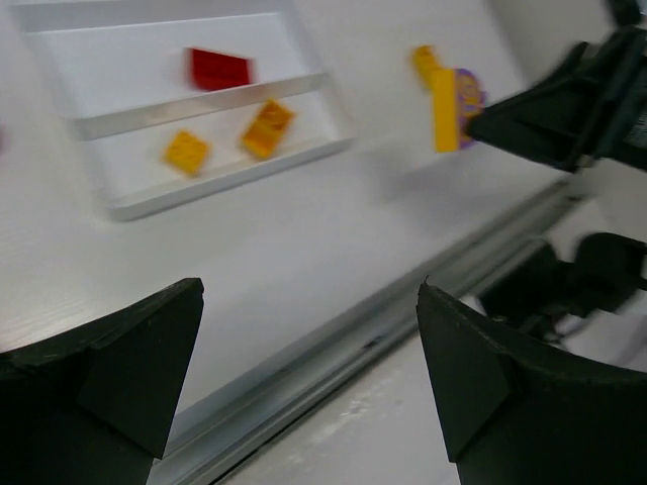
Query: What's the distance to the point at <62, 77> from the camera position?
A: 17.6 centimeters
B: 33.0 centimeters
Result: B
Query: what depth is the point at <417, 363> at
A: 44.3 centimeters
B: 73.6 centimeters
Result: A
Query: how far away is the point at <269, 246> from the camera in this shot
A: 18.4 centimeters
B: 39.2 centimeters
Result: B
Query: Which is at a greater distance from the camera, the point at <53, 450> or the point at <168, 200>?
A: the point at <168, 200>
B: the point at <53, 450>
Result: A
